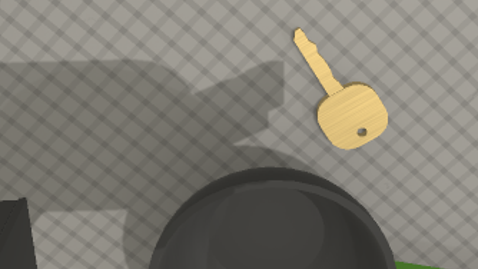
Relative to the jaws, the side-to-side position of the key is 4 centimetres to the right.
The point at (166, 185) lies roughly 14 centimetres from the fingertips.
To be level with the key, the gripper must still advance 12 centimetres.
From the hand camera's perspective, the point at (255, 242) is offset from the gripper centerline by 9 centimetres down.
